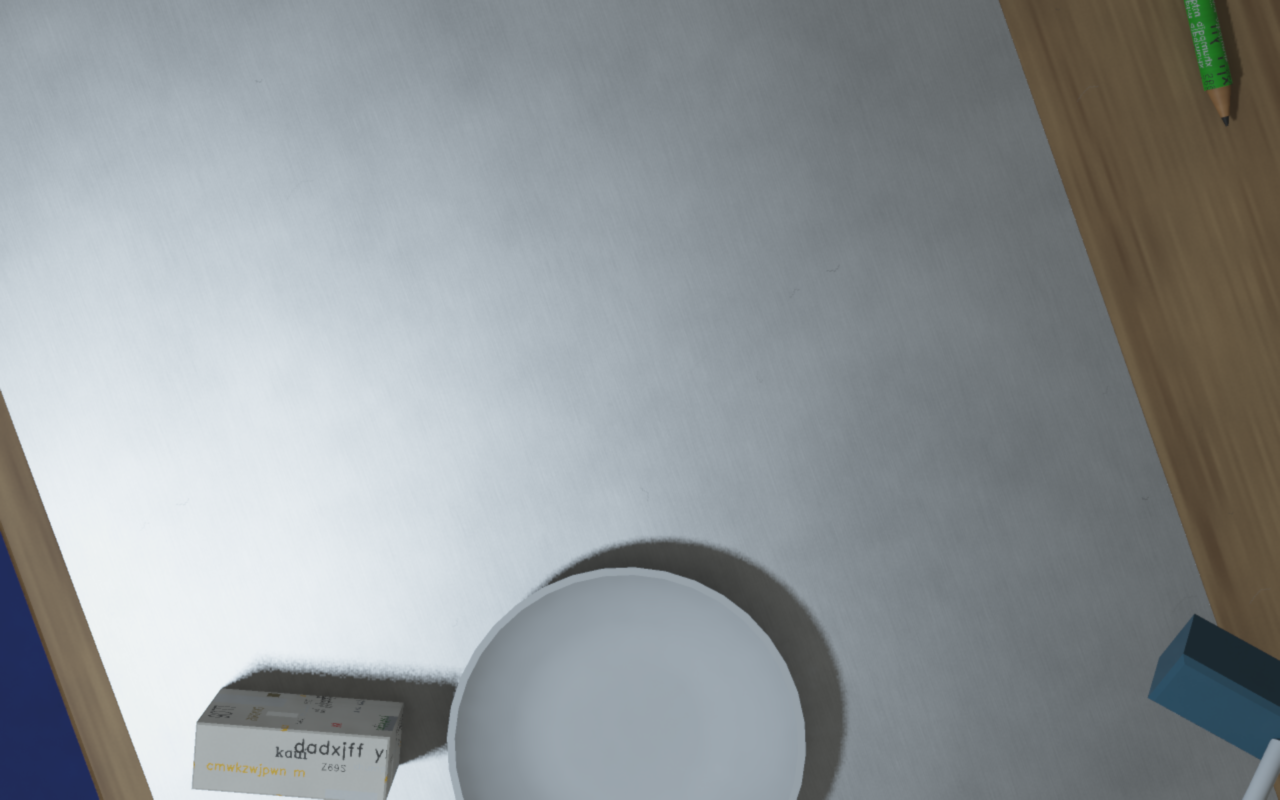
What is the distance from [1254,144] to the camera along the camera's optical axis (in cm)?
144.3

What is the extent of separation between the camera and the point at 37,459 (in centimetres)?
145.1

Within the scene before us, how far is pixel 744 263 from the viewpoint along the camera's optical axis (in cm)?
144.6

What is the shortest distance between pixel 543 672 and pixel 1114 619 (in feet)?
0.760

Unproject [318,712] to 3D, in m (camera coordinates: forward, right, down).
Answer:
(1.419, -0.126, 0.123)

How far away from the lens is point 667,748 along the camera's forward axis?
1.457 m

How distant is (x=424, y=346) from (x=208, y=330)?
0.285ft

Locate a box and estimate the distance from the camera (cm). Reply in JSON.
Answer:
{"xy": [297, 746], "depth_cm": 137.5}

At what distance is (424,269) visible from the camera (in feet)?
4.744

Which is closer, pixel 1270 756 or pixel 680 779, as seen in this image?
pixel 1270 756

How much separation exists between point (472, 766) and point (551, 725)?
40 mm

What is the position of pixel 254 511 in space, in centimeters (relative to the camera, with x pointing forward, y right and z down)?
(145.3, -15.5, 4.5)

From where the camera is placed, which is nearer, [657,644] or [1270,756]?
[1270,756]

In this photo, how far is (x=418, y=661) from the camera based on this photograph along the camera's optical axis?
1458mm

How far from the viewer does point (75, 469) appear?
1452 millimetres

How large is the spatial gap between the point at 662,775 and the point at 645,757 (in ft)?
0.033

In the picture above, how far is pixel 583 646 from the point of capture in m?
1.453
